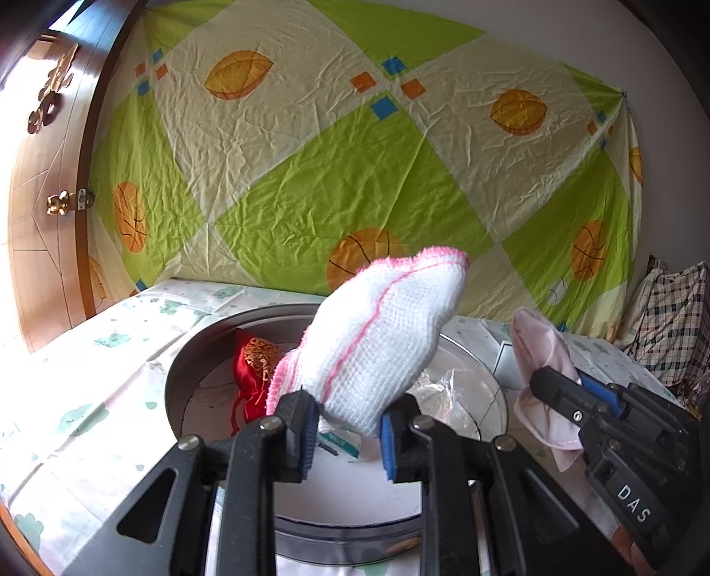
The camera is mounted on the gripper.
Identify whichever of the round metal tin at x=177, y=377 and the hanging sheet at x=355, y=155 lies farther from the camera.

The hanging sheet.

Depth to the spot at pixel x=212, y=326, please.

23.3 cm.

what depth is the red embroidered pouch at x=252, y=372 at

21.5 cm.

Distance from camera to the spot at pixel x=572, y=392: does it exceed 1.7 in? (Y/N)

Y.

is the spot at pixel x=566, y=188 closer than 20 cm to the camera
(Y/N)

N.

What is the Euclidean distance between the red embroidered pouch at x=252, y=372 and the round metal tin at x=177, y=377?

6.5 cm.

